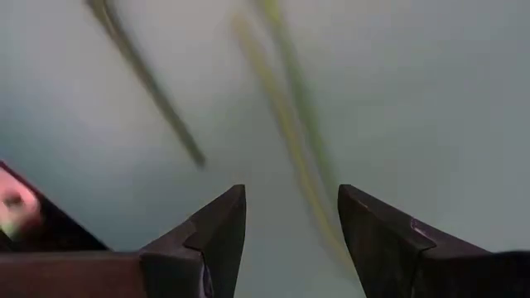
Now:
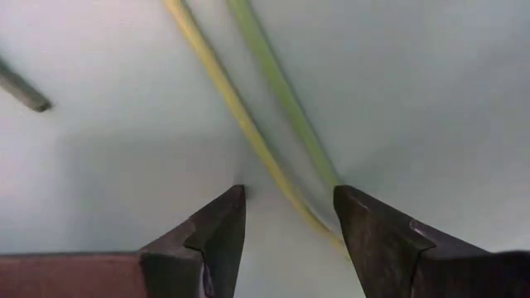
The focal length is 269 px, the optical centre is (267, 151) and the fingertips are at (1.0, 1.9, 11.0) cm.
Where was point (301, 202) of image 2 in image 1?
[325, 215]
